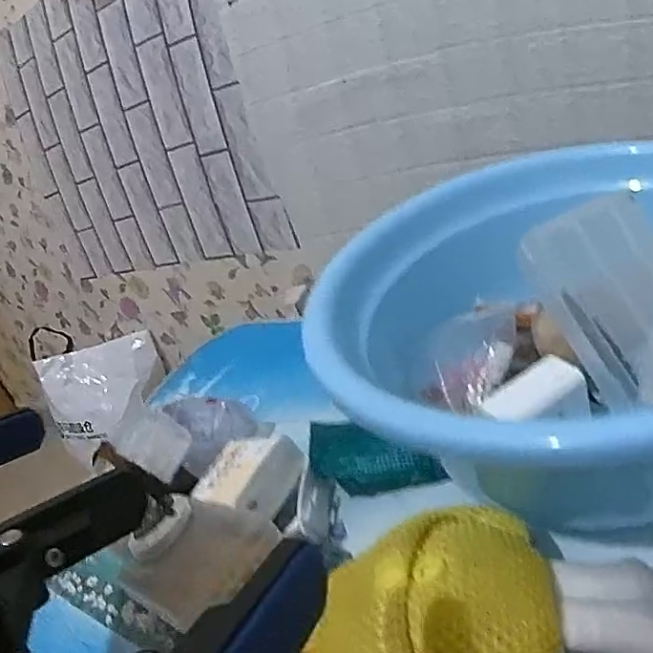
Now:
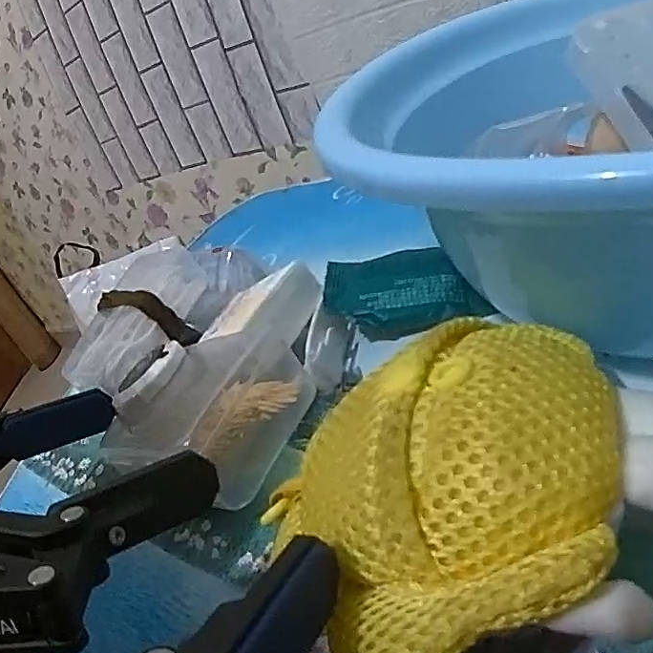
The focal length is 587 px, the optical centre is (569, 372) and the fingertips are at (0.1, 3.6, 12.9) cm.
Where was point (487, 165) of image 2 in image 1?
[450, 420]
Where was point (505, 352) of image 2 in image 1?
[467, 550]
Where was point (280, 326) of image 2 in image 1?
[271, 492]
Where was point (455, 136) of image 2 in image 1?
[418, 324]
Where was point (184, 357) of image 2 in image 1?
[190, 519]
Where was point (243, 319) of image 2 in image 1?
[237, 488]
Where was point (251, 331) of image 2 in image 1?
[245, 501]
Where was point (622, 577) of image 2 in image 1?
out of view
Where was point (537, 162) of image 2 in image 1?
[491, 425]
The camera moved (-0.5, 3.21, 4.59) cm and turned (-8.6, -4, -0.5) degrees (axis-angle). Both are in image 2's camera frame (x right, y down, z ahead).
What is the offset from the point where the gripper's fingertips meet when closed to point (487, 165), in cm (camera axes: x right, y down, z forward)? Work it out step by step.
Same point in image 1: (450, 420)
Lens distortion: small
Corrected for the turn = (450, 420) rotated by (8.6, 4, 0.5) degrees = (492, 331)
Parallax in y = 331 - 165 = 166 px
Pixels from centre = 331 - 372 = -41 px
Depth = (focal length * move down - pixels from centre * move ahead) / parallax = (587 * 3.21 - (-41) * 4.59) / 166 = (1884.27 - (-188.19)) / 166 = 2072.46 / 166 = 12.5 cm
Right of the camera ≈ -1.8 cm
Down from the camera ≈ -4.6 cm
Offset = (right, down, depth) - fingertips = (-1.8, -4.6, 12.5) - (0.1, 3.6, 12.9) = (-1.9, -8.2, -0.4) cm
Between the fingers? no
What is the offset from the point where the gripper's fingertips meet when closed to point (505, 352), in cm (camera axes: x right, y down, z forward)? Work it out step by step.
Same point in image 1: (467, 550)
Lens distortion: too large to triangulate
Depth by eye ≈ 12.7 cm
Right of the camera = (x - centre x) * depth / focal length = (505 - 569) * 12.7 / 587 = -1.4 cm
Down from the camera = (y - centre y) * depth / focal length = (352 - 372) * 12.7 / 587 = -0.4 cm
Offset = (right, down, depth) - fingertips = (-1.4, -0.4, 12.7) - (0.1, 3.6, 12.9) = (-1.5, -4.0, -0.2) cm
Between the fingers? no
